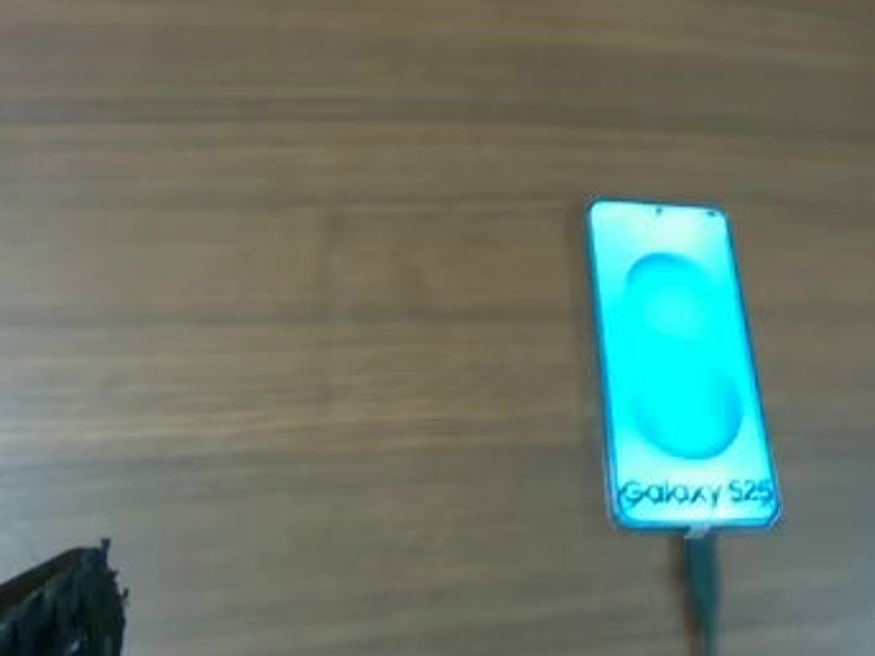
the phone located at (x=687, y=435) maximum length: 15 cm
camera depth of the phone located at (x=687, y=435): 34 cm
